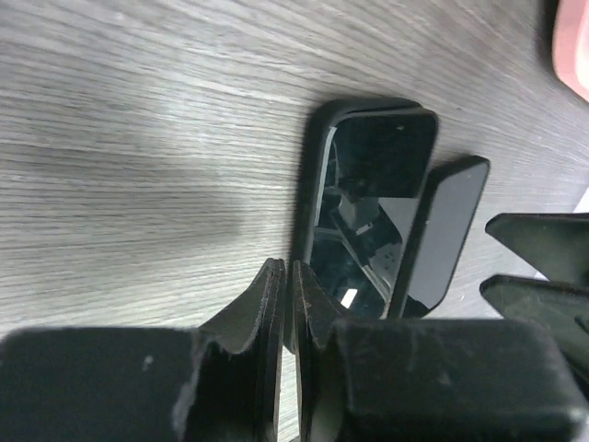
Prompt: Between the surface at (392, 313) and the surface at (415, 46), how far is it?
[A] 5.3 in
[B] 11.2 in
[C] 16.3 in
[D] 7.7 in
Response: D

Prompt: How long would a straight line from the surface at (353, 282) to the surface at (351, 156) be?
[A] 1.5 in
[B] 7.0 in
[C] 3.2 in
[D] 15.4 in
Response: C

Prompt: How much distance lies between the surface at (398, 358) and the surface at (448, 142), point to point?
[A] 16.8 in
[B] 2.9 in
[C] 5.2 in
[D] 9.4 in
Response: D

